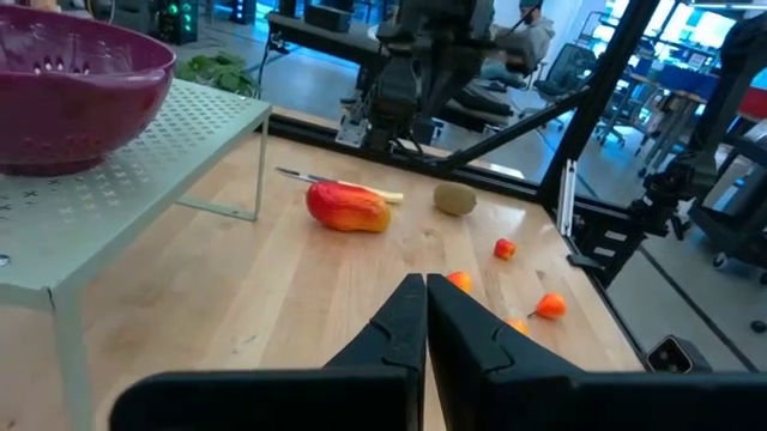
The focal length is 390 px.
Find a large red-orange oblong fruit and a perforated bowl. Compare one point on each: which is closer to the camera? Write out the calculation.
Large red-orange oblong fruit: at (344, 207), depth ≈ 50.3 cm
Perforated bowl: at (89, 93), depth ≈ 17.5 cm
Depths: 17.5 < 50.3
Closer to the camera: perforated bowl
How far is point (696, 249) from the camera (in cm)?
324.3
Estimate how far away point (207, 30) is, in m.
4.952
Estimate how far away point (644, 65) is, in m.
4.353
